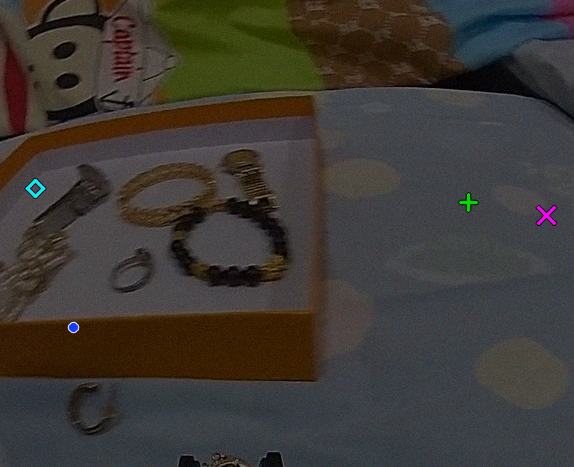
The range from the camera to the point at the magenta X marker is 0.241 m.
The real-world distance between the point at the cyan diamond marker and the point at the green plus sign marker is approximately 0.275 m.
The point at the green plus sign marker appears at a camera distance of 0.253 m.
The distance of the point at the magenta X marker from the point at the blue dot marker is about 0.228 m.
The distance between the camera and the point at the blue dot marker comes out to 0.157 m.
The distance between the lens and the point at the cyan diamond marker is 0.321 m.
